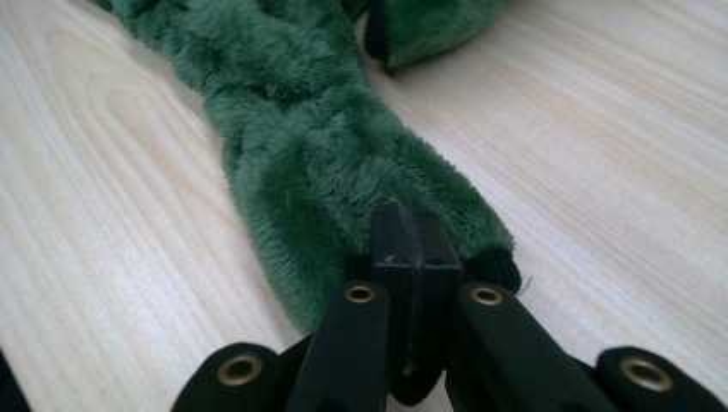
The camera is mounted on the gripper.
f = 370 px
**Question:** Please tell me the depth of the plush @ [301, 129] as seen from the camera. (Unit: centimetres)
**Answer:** 10.7 centimetres

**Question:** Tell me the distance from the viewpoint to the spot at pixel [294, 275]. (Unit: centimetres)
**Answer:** 8.8 centimetres

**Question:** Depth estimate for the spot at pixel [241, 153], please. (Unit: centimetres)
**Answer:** 10.9 centimetres

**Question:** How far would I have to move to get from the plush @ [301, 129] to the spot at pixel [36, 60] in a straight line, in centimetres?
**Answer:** 13.8 centimetres

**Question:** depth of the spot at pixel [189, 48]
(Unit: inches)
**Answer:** 5.1 inches

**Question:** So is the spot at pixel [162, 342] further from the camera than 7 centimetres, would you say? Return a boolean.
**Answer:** true

